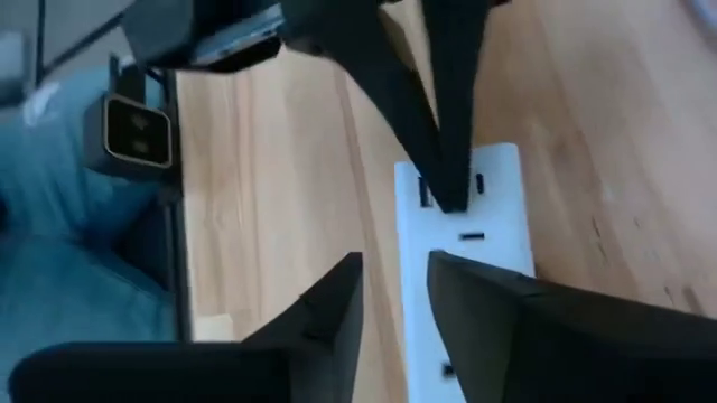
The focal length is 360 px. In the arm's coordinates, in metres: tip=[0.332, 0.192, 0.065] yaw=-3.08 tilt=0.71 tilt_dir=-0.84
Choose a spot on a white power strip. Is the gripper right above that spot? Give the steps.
White power strip: pixel (482, 234)
Spot straight below the gripper: (416, 265)
Offset right in the picture: about 0.022 m
Offset up in the picture: about 0.010 m
Picture right, in the arm's axes = (cos(yaw), sin(yaw)) = (cos(-3.08), sin(-3.08)) = (-0.998, -0.062)
Picture up, in the arm's axes = (-sin(yaw), cos(yaw)) = (0.062, -0.998)
Move = offset right * picture right + offset up * picture up = 0.022 * (-0.998, -0.062) + 0.010 * (0.062, -0.998) = (-0.021, -0.011) m
Goal = tip + move = (0.332, 0.192) + (-0.021, -0.011) = (0.311, 0.181) m
Distance to move = sqrt((-0.021)^2 + (-0.011)^2) = 0.024 m
Lined up (within 0.02 m)? 0.024 >= 0.02, so no
